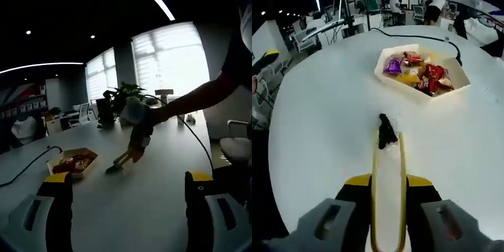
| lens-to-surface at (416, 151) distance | 140 millimetres |
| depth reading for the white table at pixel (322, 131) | 177 millimetres |
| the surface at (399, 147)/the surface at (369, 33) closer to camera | the surface at (399, 147) |
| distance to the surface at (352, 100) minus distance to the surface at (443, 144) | 63 millimetres |
